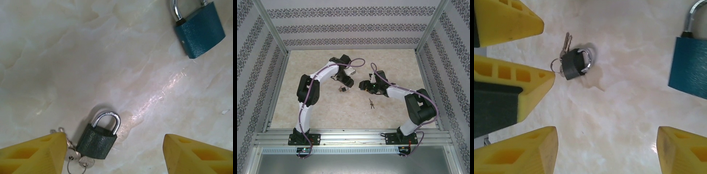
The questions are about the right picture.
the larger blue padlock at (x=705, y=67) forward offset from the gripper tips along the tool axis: 3.0 cm
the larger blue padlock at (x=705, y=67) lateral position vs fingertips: 5.8 cm to the right
